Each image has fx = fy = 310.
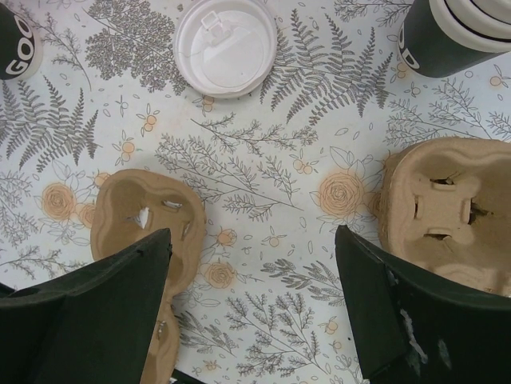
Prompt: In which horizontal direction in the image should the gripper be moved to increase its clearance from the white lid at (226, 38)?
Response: right

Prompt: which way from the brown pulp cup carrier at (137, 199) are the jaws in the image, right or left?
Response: right

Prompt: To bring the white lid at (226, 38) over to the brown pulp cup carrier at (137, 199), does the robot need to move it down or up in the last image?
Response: down

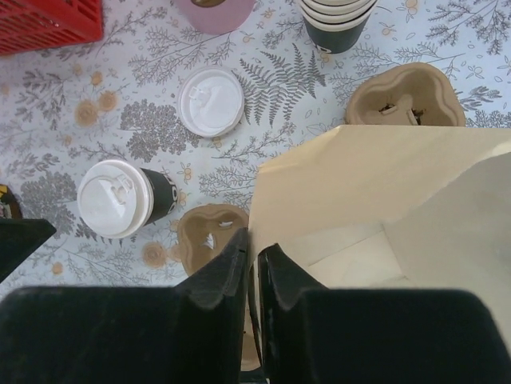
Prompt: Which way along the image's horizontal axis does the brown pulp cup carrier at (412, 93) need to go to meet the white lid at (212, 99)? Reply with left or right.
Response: left

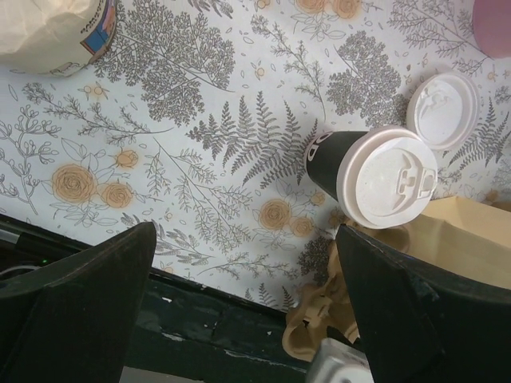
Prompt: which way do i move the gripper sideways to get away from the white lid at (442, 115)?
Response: left

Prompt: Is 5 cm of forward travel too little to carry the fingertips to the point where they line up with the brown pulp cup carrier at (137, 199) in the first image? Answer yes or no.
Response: yes

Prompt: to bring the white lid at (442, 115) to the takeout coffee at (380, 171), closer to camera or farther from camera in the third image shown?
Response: closer

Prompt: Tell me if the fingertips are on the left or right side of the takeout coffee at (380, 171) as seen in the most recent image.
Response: left

